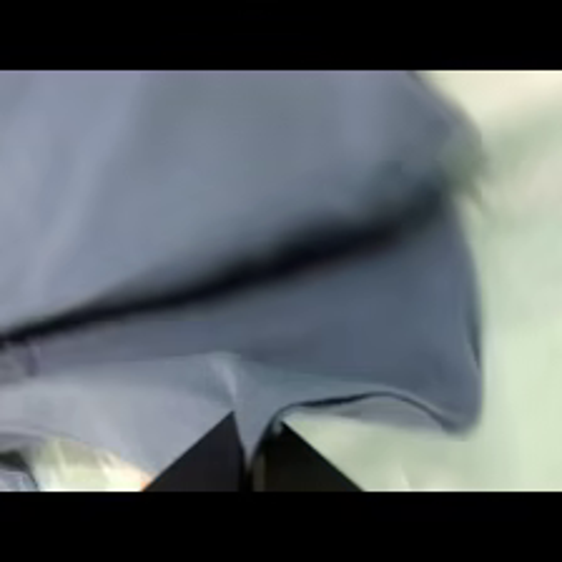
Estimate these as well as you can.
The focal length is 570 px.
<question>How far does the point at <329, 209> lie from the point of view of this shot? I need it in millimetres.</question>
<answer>225</answer>
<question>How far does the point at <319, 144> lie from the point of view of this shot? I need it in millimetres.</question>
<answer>218</answer>
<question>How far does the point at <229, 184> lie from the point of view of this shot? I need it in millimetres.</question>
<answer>247</answer>
